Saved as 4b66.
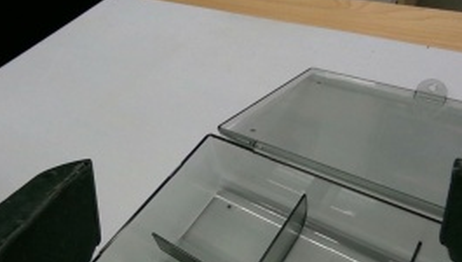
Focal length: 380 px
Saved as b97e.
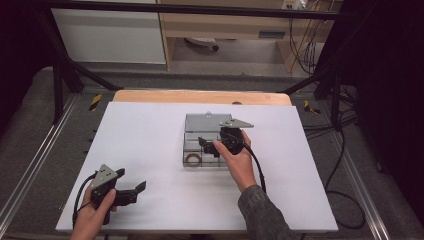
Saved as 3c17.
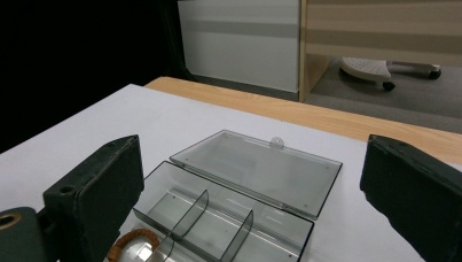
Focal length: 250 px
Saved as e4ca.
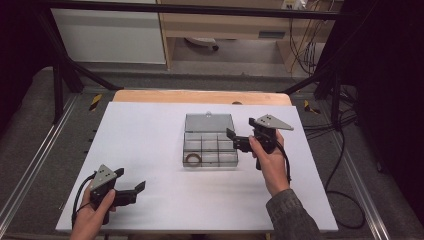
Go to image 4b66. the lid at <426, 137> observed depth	237 millimetres.
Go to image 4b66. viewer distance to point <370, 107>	263 millimetres.
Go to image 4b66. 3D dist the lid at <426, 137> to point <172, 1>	384 millimetres.
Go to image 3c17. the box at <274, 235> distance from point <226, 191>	64 millimetres.
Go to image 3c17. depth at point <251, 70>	1605 millimetres.
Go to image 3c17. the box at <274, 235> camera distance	246 millimetres.
